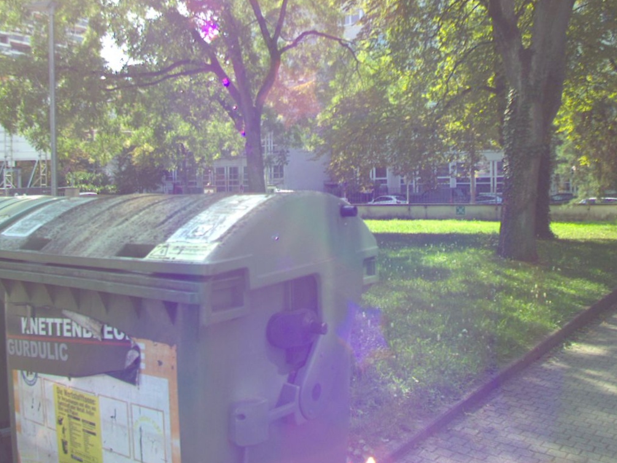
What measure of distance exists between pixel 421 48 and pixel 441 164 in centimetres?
503

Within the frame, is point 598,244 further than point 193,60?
No

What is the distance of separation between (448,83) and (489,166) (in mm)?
36220

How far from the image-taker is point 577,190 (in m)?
23.0

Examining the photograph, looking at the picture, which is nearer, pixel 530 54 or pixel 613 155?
pixel 530 54

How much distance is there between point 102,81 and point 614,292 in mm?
13561

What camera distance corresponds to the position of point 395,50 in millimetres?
16547

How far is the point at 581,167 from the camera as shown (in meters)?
22.5

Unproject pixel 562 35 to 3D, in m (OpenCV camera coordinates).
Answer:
(4.49, -3.40, 11.10)

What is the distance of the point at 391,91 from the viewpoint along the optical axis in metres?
21.2

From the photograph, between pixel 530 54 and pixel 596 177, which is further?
pixel 596 177

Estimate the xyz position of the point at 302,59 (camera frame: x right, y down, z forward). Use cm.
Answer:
(-26, -626, 2258)

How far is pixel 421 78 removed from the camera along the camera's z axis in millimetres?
17825

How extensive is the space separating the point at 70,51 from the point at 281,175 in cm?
1411

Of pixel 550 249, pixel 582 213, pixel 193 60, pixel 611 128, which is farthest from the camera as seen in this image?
pixel 582 213

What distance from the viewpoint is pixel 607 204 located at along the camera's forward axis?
27.9 m

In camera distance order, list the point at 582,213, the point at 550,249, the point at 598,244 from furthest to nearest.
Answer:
1. the point at 582,213
2. the point at 598,244
3. the point at 550,249

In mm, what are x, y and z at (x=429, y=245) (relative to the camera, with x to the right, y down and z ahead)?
(2653, 274, 14030)

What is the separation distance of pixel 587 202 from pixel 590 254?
17.6 meters

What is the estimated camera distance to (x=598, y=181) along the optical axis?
927 inches

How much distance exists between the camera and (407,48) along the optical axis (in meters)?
17.1

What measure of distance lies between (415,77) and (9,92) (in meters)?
11.3

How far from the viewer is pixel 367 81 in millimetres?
23128
